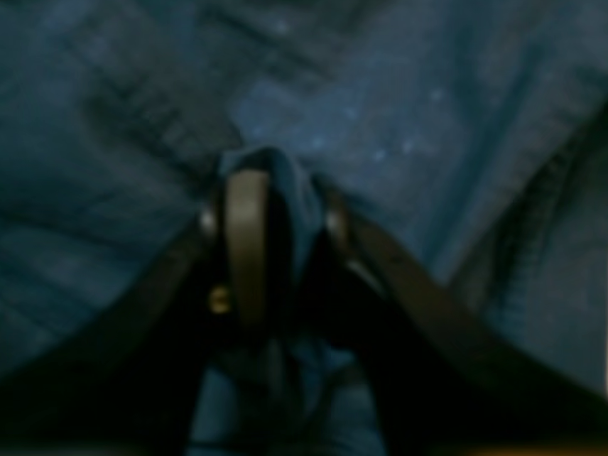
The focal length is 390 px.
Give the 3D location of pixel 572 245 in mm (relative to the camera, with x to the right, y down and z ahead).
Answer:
(78, 5, 117)

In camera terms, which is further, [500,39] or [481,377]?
[500,39]

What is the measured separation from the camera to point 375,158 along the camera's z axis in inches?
4.39

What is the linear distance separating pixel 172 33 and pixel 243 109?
28 mm

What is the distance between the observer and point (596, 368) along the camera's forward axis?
0.12m

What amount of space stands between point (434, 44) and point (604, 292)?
0.287 ft

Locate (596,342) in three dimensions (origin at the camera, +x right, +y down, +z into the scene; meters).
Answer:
(0.084, 0.033, 0.116)

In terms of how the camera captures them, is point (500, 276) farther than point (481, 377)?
Yes

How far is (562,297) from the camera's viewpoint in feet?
0.38

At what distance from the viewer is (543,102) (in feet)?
0.35

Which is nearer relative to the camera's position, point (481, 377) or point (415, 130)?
point (481, 377)

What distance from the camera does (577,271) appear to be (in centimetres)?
11.6

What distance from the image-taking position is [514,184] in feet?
0.35

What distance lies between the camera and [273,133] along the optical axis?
0.368 feet

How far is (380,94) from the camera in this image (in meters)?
0.11

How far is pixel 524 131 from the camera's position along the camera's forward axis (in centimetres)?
10.6

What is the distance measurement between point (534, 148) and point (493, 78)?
0.02 m

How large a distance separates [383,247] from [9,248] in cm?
10.2

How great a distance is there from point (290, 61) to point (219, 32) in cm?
2.1

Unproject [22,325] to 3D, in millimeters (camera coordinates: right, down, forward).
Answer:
(-80, 28, 106)

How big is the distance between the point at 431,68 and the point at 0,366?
0.490 feet
